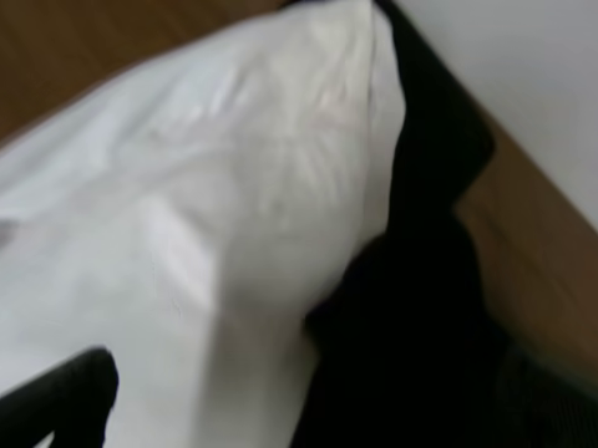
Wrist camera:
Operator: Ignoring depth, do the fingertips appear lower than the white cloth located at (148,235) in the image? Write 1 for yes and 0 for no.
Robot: 1
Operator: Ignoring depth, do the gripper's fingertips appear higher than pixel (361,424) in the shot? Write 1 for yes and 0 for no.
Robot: 1
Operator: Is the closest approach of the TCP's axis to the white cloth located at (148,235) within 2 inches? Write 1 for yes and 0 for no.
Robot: 0
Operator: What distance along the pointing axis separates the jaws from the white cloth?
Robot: 3.7 inches
